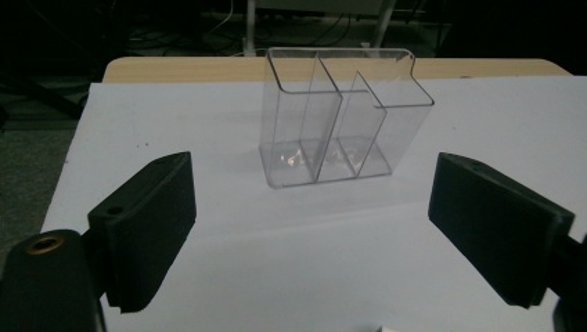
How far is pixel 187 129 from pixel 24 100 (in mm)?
1296

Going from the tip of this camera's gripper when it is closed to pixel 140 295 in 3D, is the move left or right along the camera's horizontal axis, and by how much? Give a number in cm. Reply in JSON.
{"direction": "left", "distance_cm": 4.6}

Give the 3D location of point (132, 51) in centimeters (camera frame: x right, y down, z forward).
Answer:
(-81.4, -57.7, 150.6)

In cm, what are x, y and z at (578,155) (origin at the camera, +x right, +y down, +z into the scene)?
(34.6, -1.3, 36.3)

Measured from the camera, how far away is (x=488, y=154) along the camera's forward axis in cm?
34.0

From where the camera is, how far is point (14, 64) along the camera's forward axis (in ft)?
3.815

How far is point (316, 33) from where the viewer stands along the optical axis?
189.7cm

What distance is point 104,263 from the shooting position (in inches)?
2.57

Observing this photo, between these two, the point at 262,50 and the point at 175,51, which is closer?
the point at 175,51

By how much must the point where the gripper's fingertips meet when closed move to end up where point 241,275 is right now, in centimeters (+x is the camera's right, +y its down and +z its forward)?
(-4.7, 7.6, 10.2)

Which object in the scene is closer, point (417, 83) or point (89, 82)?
point (417, 83)

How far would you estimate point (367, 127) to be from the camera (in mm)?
236

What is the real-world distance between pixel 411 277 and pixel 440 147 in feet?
0.558

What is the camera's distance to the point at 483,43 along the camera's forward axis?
3.930 feet

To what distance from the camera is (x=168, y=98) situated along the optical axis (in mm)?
334

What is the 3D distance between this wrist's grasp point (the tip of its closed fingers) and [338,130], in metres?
0.125

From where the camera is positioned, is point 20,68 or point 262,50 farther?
point 262,50

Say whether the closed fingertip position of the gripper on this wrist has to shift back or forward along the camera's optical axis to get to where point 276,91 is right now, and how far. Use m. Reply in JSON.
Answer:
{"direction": "forward", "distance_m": 0.091}

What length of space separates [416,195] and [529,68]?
0.478 meters

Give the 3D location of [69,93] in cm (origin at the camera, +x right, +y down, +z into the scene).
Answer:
(-92.1, -30.0, 122.6)

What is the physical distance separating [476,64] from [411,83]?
387 millimetres

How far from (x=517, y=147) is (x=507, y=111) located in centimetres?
7.7

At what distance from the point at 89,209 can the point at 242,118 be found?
0.166 m

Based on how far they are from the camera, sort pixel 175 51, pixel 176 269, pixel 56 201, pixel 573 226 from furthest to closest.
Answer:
pixel 175 51
pixel 573 226
pixel 56 201
pixel 176 269

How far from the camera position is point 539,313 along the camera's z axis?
224 mm

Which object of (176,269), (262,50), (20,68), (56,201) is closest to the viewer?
(176,269)

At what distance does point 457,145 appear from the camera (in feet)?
1.127
